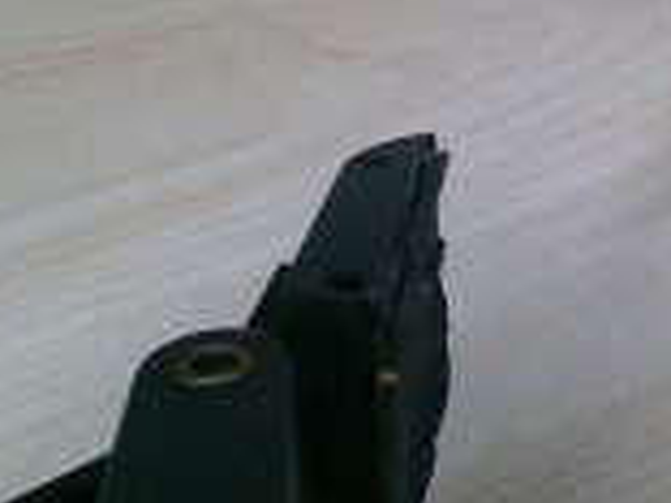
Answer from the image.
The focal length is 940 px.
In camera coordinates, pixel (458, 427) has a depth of 5.7 inches.
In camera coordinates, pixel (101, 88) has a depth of 7.1 inches.
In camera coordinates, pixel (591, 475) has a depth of 5.5 inches.
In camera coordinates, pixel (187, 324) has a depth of 6.2 inches.
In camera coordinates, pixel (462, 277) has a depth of 6.1 inches.
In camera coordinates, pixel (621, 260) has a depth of 6.1 inches.
